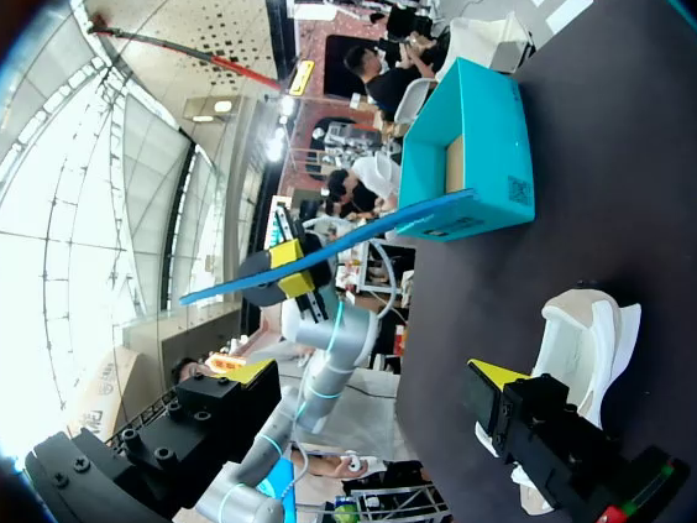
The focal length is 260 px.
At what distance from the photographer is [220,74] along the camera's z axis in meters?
4.43

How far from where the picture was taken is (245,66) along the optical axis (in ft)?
15.24

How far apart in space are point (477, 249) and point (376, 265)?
92.00 inches

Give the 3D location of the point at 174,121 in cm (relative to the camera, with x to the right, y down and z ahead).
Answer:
(-418.2, -328.6, 447.6)

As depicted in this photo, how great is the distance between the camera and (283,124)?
19.388 feet

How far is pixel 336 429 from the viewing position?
2.776ft

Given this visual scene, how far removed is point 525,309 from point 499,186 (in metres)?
0.20

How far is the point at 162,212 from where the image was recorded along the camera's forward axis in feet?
15.42

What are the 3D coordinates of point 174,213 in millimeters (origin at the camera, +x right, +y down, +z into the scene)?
(-4117, -1150, 5079)

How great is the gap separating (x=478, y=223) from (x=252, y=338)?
7063 mm

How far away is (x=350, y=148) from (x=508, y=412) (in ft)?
15.71

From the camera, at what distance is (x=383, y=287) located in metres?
2.63

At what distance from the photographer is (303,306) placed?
28.7cm

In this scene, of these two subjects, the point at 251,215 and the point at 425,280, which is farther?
the point at 251,215

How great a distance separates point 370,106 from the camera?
14.895ft

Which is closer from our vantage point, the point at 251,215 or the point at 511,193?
the point at 511,193
